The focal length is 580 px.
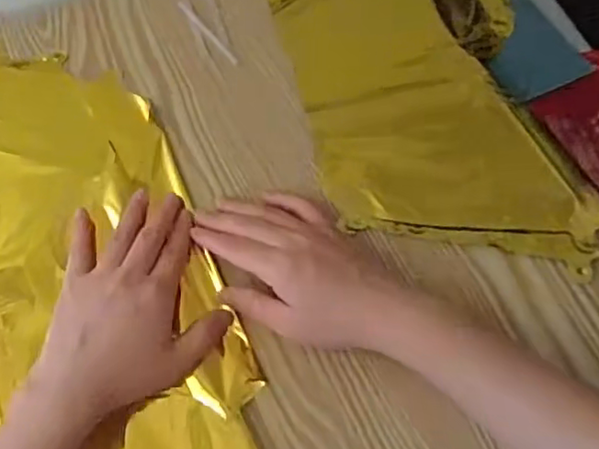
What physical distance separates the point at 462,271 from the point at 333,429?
0.138 m

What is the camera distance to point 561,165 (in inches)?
18.83

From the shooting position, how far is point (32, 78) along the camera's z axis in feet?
1.473

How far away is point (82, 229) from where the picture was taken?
0.396m

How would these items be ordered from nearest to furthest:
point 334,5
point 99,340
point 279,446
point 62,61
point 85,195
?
point 99,340, point 279,446, point 85,195, point 62,61, point 334,5

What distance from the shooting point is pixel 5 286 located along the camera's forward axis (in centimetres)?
39.1

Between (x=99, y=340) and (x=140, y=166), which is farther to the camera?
(x=140, y=166)

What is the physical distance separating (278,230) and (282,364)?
86 mm

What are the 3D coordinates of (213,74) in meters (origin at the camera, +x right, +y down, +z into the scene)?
(-0.072, -0.125, 0.471)

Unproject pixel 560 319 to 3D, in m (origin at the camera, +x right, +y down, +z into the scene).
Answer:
(0.166, 0.058, 0.429)

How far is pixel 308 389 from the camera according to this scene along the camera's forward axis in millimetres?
394

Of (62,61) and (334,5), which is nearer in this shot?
(62,61)

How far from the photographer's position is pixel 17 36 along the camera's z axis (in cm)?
46.2

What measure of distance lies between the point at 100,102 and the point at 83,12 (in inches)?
4.10

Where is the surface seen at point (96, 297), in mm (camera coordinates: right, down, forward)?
(-127, 45, 358)

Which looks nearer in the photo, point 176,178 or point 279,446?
point 279,446

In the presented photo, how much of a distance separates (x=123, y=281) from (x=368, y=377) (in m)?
0.168

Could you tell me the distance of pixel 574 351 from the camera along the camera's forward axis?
418 mm

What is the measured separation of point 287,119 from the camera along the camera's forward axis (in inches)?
18.16

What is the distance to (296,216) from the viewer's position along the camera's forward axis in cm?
41.6

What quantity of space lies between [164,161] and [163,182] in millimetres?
18

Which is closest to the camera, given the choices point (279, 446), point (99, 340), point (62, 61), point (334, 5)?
point (99, 340)

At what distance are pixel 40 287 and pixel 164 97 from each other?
176 mm
